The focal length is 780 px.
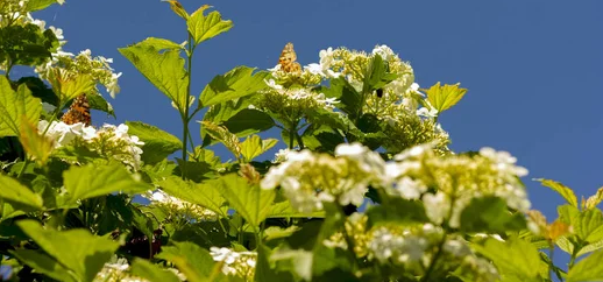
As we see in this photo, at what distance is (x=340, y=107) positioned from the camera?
3305 millimetres

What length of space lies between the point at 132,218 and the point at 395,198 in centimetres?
159

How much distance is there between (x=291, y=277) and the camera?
142 centimetres

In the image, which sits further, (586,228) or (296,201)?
(586,228)

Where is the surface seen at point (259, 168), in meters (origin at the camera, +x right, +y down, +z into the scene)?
(-0.16, 0.10, 2.87)

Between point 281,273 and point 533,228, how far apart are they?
1.48ft

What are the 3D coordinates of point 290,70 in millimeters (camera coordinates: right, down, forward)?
(-48, -306, 3401)

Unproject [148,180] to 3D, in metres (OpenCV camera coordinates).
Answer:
(-0.48, 0.12, 2.46)

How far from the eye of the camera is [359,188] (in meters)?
1.25

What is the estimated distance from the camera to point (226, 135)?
2.61 metres

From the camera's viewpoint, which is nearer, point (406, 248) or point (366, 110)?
point (406, 248)

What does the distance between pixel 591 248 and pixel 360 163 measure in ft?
3.83

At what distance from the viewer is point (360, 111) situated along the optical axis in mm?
3264

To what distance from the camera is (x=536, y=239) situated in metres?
2.45

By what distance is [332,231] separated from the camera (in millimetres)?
1304

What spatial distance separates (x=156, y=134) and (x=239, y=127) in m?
0.35

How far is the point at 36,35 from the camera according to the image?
370cm

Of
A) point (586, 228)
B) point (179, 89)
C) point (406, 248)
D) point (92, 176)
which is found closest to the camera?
point (406, 248)

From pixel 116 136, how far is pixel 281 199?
0.67 m

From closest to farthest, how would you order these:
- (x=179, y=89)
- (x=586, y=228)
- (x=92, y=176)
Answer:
1. (x=92, y=176)
2. (x=586, y=228)
3. (x=179, y=89)

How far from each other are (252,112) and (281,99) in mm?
175

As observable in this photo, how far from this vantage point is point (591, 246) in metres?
2.15
